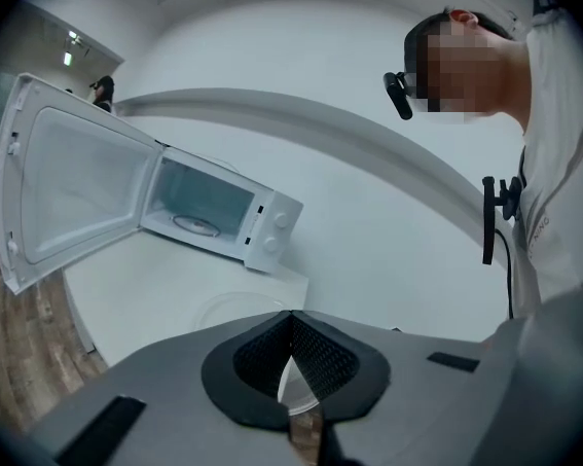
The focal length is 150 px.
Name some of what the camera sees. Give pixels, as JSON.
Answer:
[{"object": "ring", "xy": [195, 223]}]

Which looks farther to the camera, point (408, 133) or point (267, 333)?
point (408, 133)

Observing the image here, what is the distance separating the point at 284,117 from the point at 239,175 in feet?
1.975

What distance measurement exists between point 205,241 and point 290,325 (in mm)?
417

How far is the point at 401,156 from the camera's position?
0.635 m

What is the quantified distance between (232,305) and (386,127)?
31.90 inches

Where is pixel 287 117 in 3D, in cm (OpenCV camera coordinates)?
(-2.2, -63.6, 74.3)

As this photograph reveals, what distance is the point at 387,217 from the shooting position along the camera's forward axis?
0.671m

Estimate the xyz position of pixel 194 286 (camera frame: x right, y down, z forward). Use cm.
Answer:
(-20.2, 11.2, 28.4)

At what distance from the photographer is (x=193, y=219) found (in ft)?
1.731

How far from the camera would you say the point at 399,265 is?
66.4 cm

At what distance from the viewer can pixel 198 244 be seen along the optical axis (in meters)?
0.417

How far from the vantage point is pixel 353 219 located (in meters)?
0.703

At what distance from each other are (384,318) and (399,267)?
280 mm

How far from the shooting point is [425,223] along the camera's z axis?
0.631 m

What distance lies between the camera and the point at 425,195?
62.4cm

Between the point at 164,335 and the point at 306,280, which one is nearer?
the point at 164,335

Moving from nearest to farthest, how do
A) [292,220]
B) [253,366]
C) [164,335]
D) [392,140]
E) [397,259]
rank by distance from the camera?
[253,366] → [164,335] → [292,220] → [392,140] → [397,259]
